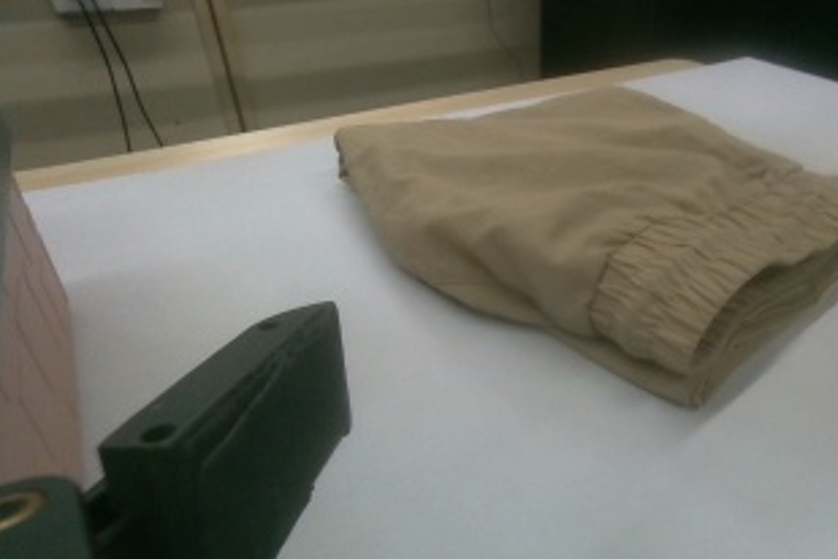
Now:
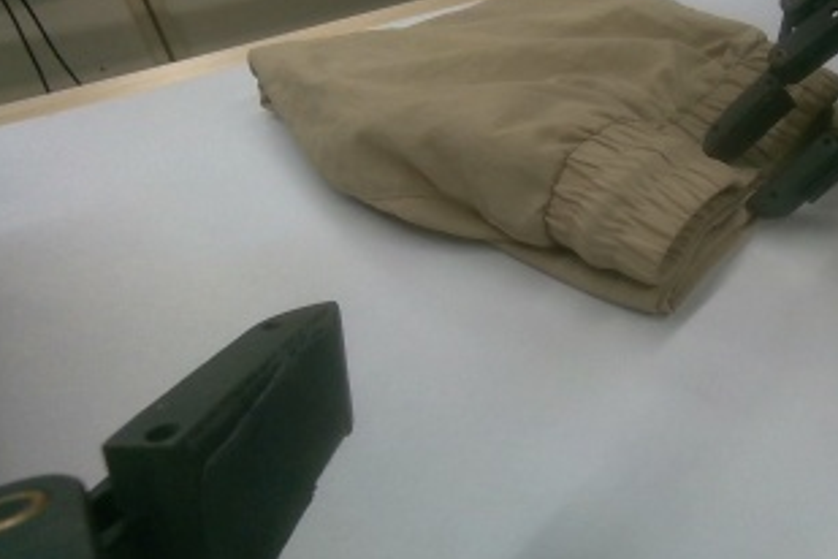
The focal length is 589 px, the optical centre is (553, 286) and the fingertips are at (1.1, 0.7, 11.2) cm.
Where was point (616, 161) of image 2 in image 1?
[653, 260]
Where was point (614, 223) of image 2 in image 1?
[649, 319]
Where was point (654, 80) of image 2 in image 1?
[704, 185]
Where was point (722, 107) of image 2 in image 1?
[766, 211]
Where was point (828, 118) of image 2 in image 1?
out of view
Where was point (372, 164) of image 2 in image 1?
[439, 245]
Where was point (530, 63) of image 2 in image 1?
[590, 166]
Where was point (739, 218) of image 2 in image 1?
[770, 322]
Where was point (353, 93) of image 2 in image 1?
[426, 177]
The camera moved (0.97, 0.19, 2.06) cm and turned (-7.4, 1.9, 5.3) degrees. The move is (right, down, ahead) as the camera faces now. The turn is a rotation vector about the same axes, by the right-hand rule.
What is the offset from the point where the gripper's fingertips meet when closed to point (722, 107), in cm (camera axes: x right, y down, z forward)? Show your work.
Match in image 1: (766, 211)
Lens distortion: small, but the parallax is too slight for a reliable depth
Depth ≈ 25.8 cm
Right of the camera = (x − centre x) × depth ÷ focal length = (722 − 553) × 25.8 ÷ 589 = 7.4 cm
Down from the camera = (y − centre y) × depth ÷ focal length = (107 − 286) × 25.8 ÷ 589 = -7.8 cm
Offset = (right, down, depth) − fingertips = (7.4, -7.8, 25.8) − (1.1, 0.7, 11.2) = (6.3, -8.5, 14.6) cm
Between the fingers? no
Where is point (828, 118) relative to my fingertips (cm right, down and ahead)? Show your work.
Match in image 1: out of view, so can't triangulate
Depth ≈ 26.9 cm
Right of the camera = (x − centre x) × depth ÷ focal length = (828 − 553) × 26.9 ÷ 589 = 12.6 cm
Down from the camera = (y − centre y) × depth ÷ focal length = (118 − 286) × 26.9 ÷ 589 = -7.7 cm
Offset = (right, down, depth) − fingertips = (12.6, -7.7, 26.9) − (1.1, 0.7, 11.2) = (11.5, -8.4, 15.7) cm
Between the fingers? no
